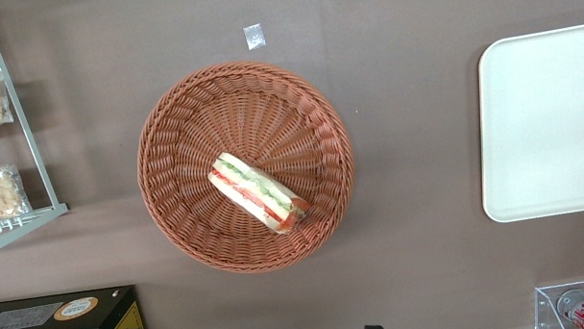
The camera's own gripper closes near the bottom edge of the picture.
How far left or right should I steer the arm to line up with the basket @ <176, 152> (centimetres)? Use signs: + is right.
-13.7

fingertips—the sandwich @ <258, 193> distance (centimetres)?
31.5

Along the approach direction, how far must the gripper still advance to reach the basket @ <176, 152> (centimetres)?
39.8

